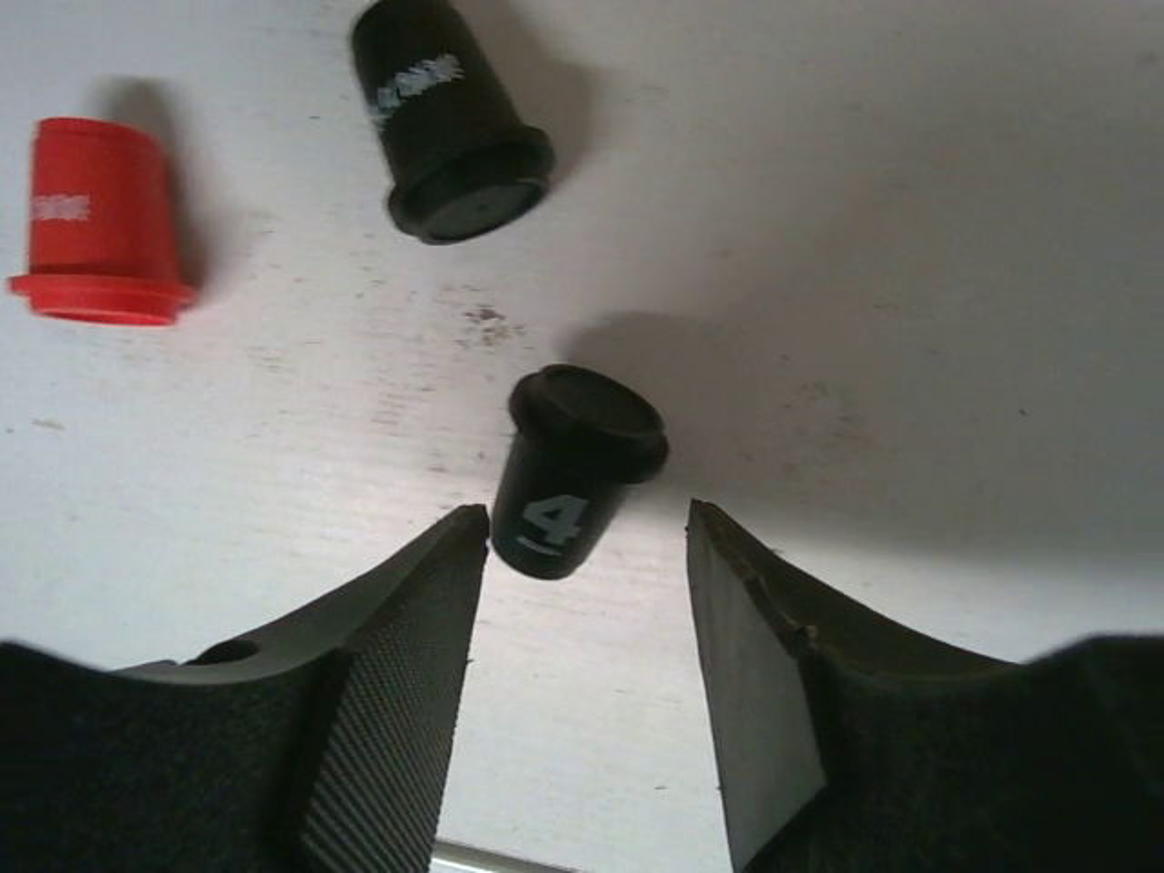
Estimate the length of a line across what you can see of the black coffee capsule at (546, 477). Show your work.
True size: about 4.6 cm
Endpoints: (492, 541), (624, 386)
Size in the image = sqrt((624 - 492)^2 + (541 - 386)^2) = 204 px
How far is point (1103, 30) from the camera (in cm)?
13.5
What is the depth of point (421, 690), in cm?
9.7
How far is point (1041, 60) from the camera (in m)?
0.138
